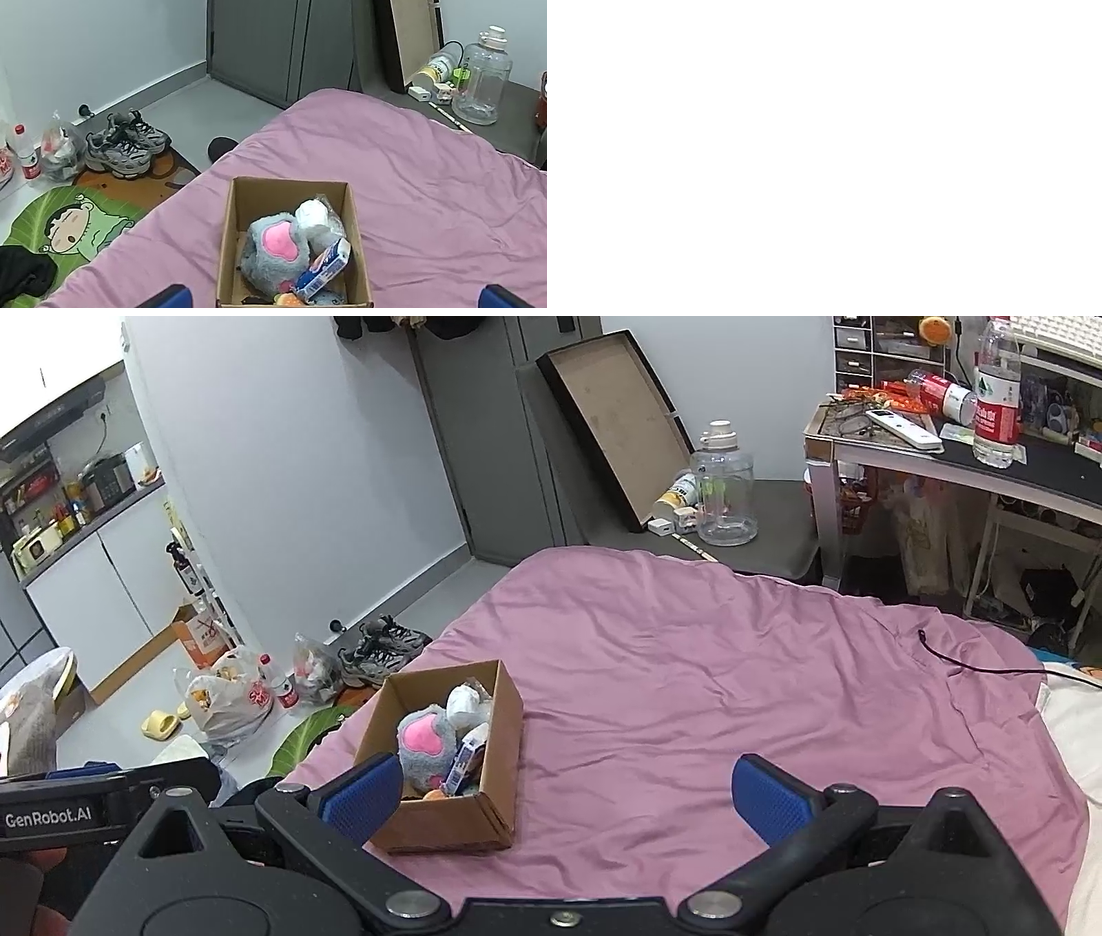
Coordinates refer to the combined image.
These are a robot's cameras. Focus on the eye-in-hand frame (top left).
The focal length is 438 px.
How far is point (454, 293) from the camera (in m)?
0.558
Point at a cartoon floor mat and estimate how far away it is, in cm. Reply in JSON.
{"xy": [66, 227], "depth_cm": 111.5}
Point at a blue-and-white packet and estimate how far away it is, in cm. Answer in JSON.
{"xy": [324, 269], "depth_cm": 48.0}
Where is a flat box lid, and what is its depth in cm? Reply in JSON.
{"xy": [404, 4], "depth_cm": 108.7}
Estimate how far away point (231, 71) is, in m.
1.865
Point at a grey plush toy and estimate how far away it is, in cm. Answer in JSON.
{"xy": [271, 256], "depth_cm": 49.0}
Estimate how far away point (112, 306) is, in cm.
47.9
